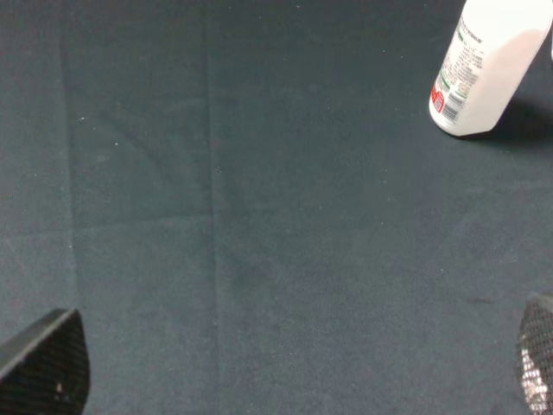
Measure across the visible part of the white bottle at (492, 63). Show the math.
Actual span ~ 5.4 cm
Opposite edges: (449, 47), (523, 76)
Span in the image = sqrt((523 - 449)**2 + (76 - 47)**2) = 79 px
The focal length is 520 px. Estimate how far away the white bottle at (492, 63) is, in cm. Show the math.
Distance = focal length * actual span / span in the image = 520 * 5.4 / 79 = 35.5 cm
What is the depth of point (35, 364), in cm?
9.2
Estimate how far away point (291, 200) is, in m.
0.394
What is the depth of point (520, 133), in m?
0.426
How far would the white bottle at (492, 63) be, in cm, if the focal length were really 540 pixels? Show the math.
Distance = focal length * actual span / span in the image = 540 * 5.4 / 79 = 36.9 cm
